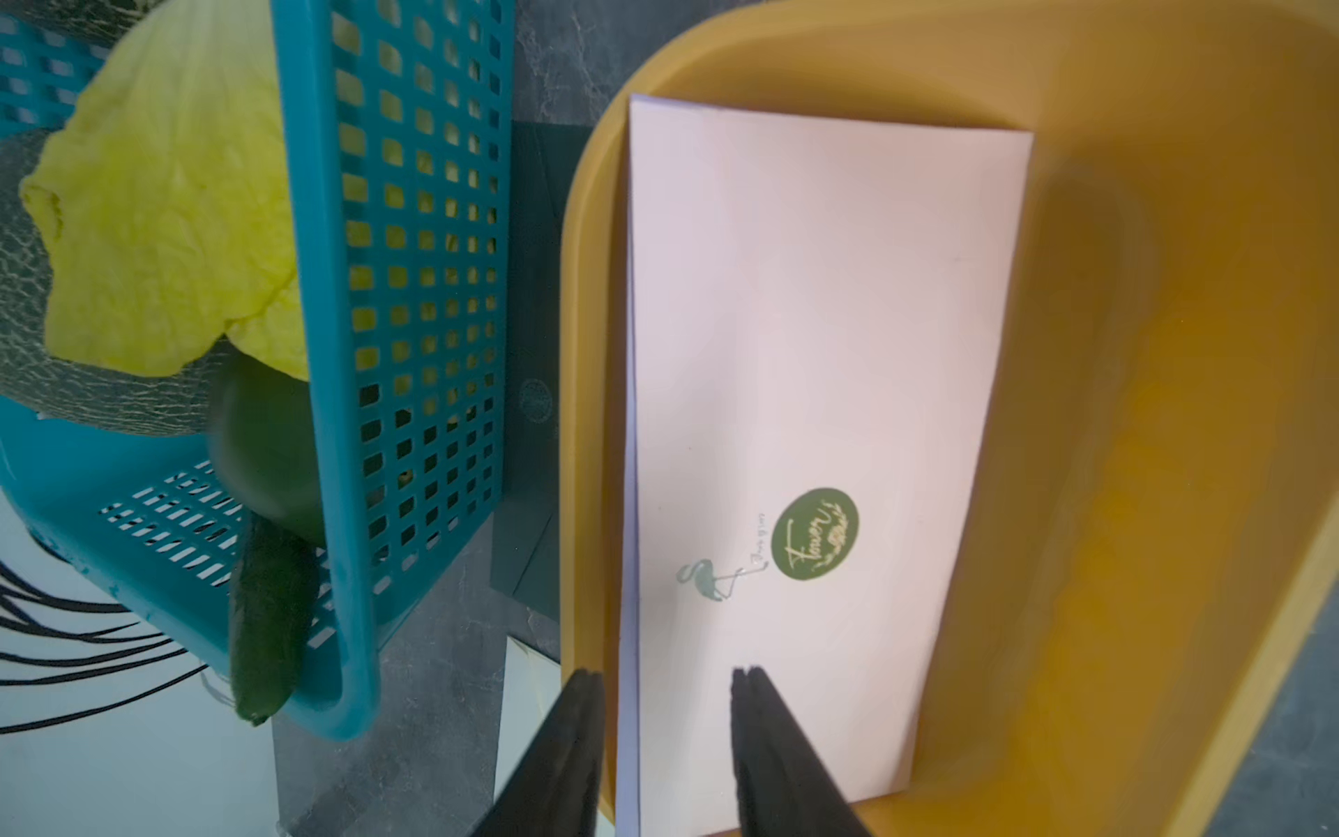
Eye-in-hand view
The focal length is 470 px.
Prompt: Not the length, the width: how wide is the green seal at (816, 527)?
Response: For the green seal at (816, 527), the width is 30mm.

